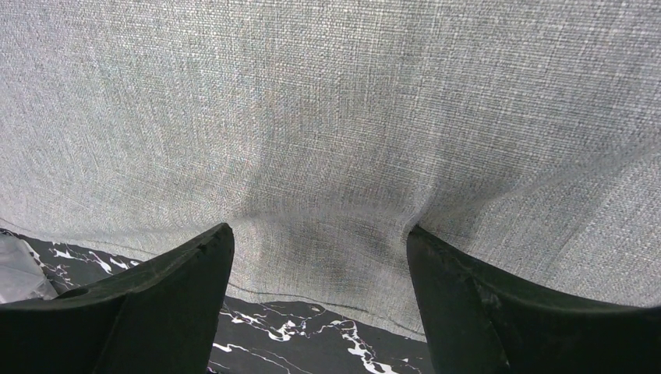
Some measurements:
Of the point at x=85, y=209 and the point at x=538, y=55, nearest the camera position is the point at x=538, y=55.
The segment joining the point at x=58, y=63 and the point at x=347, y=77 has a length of fourteen centimetres.
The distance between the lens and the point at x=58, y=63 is fifteen centimetres.
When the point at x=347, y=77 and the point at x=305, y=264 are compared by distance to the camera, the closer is the point at x=347, y=77.
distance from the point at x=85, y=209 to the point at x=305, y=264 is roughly fifteen centimetres
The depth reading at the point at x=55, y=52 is fifteen centimetres.
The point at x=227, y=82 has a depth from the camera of thirteen centimetres.
